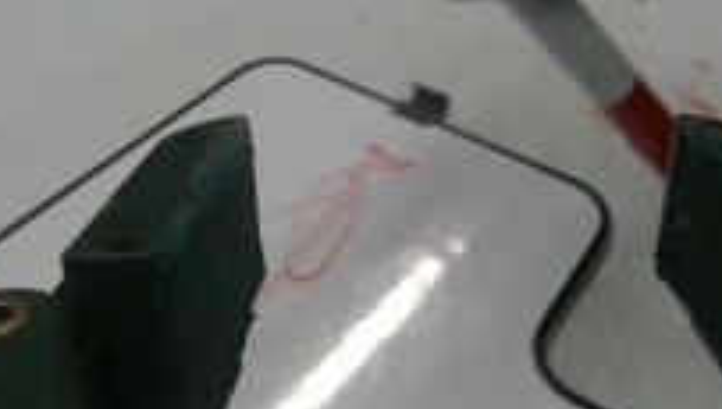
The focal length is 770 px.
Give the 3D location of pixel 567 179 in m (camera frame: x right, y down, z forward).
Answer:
(0.074, -0.009, 0.272)

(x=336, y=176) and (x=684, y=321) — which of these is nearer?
(x=684, y=321)

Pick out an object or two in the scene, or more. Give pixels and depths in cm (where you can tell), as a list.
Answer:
- white marker [567,26]
- red scribble [332,208]: 26.3 cm

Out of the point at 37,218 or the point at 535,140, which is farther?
the point at 535,140

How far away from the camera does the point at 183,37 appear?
0.344 metres

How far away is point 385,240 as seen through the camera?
9.92 inches

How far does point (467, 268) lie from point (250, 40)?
0.159 m

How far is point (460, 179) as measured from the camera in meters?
0.273

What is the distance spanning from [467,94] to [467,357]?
0.134 meters

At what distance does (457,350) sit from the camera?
22.1cm

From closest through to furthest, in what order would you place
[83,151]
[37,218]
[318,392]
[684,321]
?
[318,392], [684,321], [37,218], [83,151]

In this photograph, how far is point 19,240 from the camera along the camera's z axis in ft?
0.828

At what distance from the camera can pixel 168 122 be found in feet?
0.969

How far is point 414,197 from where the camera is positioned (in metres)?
0.267

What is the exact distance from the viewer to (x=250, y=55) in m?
0.335

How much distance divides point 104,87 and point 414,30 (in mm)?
134

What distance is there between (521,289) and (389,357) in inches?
1.91

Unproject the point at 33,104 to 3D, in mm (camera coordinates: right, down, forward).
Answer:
(-125, -38, 308)
